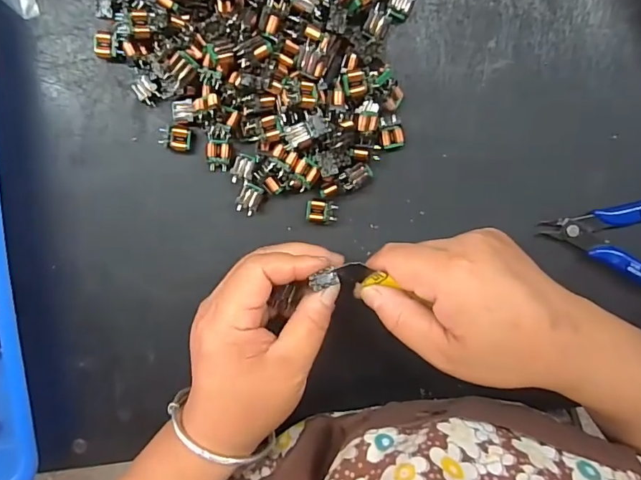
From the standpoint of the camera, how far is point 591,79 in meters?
0.286

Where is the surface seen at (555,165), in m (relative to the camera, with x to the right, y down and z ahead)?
(0.154, -0.050, 0.298)

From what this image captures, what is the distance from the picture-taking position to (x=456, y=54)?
285 millimetres

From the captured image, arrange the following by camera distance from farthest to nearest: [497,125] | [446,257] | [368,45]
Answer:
[497,125] > [368,45] > [446,257]

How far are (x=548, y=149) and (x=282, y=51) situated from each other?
182mm

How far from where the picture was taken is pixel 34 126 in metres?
0.295

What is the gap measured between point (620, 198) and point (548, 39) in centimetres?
11.4

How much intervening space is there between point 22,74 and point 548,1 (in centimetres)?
33.6

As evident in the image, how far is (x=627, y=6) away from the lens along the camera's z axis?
0.911ft

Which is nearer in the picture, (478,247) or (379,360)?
(478,247)

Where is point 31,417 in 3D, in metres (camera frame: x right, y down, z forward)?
(-0.192, 0.117, 0.308)

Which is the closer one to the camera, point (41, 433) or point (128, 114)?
point (128, 114)

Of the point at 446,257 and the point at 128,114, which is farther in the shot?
the point at 128,114

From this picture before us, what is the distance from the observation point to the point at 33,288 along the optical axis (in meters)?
0.311

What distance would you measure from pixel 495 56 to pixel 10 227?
0.336m

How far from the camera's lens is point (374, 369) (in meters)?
0.302

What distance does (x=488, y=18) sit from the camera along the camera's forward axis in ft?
0.921

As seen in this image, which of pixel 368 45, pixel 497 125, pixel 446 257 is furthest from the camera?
pixel 497 125

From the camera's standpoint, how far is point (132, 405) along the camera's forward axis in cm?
32.7

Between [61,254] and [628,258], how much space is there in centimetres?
37.3

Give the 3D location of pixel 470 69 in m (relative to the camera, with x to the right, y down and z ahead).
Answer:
(0.096, -0.110, 0.286)

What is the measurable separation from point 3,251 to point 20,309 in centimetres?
4.2

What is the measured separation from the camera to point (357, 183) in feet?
0.958
